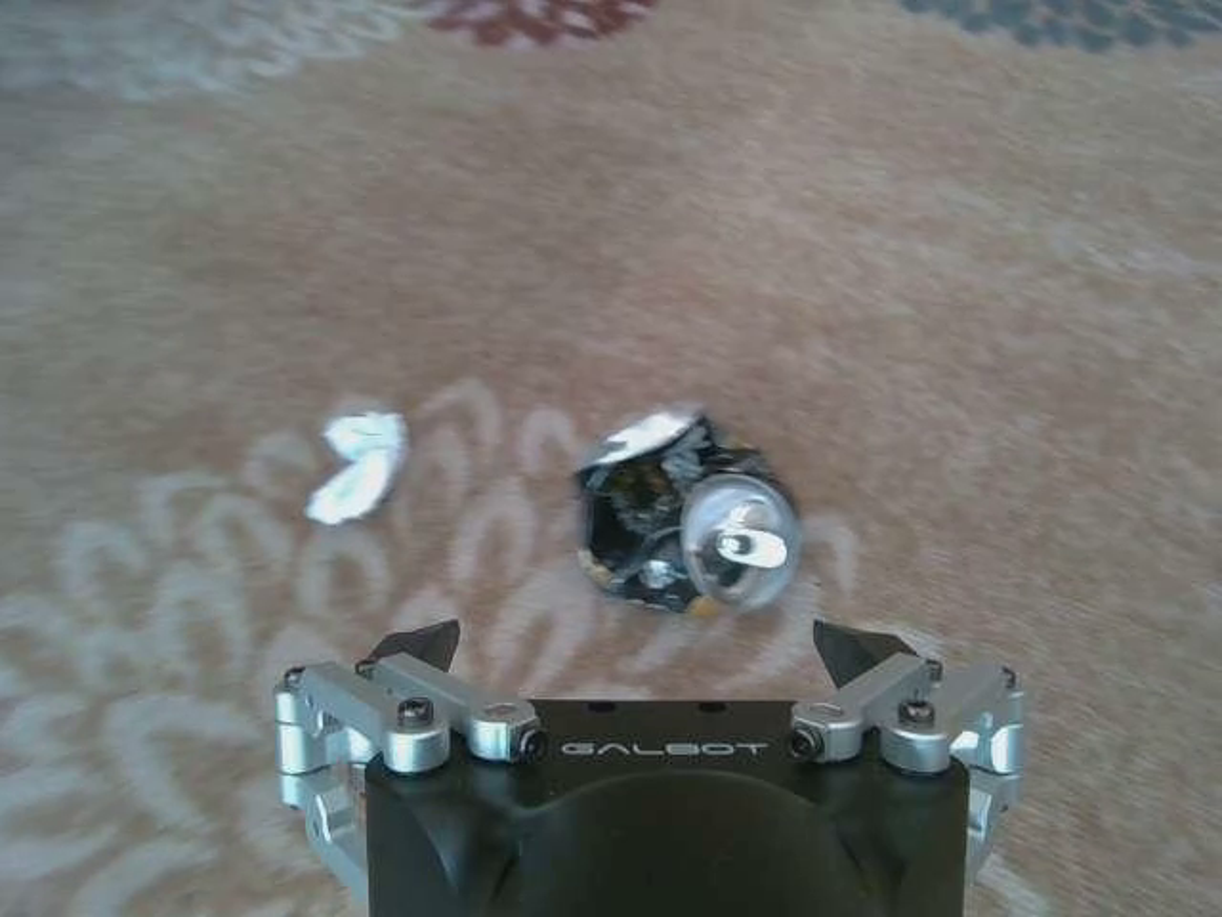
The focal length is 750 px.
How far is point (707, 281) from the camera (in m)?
0.434
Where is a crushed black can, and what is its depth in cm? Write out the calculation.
Location: (694, 530)
Edges: (584, 511), (794, 506)
Span in the image = √((794 - 584)² + (511 - 506)²) = 210 px
Actual span ≈ 8.7 cm
Depth = focal length · actual span / span in the image = 750 · 8.7 / 210 = 31.1 cm
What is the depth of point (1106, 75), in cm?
55.4
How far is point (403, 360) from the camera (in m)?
0.401
